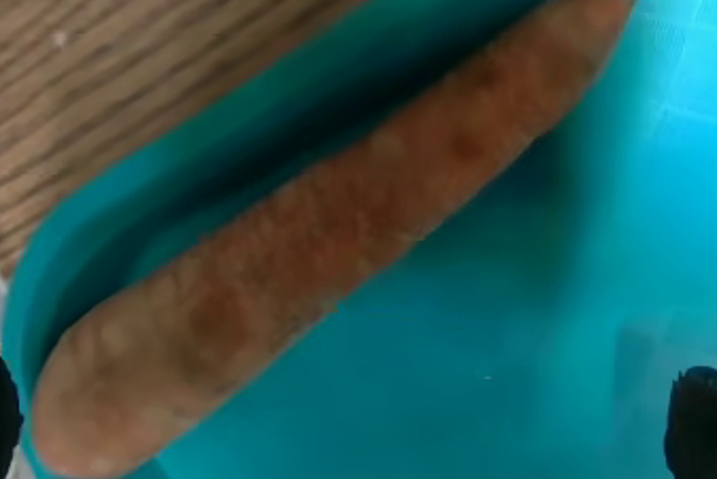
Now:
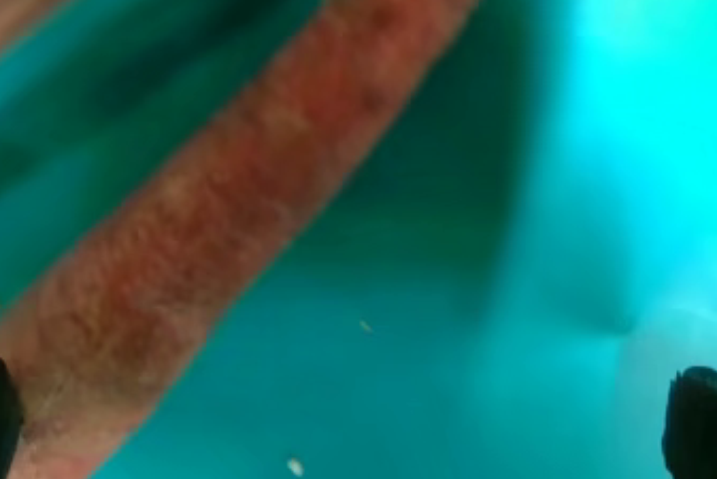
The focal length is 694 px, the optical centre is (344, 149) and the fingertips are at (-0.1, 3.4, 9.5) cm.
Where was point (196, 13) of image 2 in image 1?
[356, 86]
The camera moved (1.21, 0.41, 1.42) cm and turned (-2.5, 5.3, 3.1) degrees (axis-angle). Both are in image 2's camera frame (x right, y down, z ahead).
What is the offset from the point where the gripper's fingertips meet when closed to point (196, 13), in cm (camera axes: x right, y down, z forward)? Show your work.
Match in image 1: (356, 86)
Lens distortion: small
With the camera's turn undone = (356, 86) rotated by (2.5, -5.3, -3.1) degrees = (287, 56)
Shift in x = 287 − 196 = 91 px
Pixels from centre = 287 − 344 = -57 px
Depth = (focal length × move right − pixels from centre × move ahead) ÷ shift = (694 × 1.21 − (-57) × 1.42) ÷ 91 = (839.74 − (-80.94)) ÷ 91 = 920.68 ÷ 91 = 10.1 cm
Right of the camera = (x − centre x) × depth ÷ focal length = (196 − 344) × 10.1 ÷ 694 = -2.2 cm
Down from the camera = (y − centre y) × depth ÷ focal length = (13 − 149) × 10.1 ÷ 694 = -2.0 cm
From the fingertips = (right, down, depth) − fingertips = (-2.2, -2.0, 10.1) − (-0.1, 3.4, 9.5) = (-2.1, -5.4, 0.6) cm
Is that point where the fingertips would close? no
